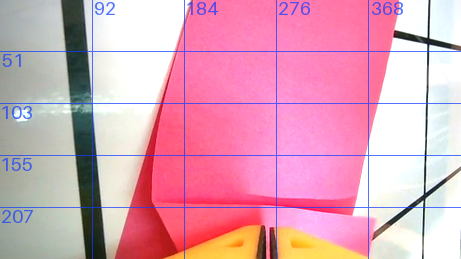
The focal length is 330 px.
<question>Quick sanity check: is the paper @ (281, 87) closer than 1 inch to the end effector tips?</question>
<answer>No.</answer>
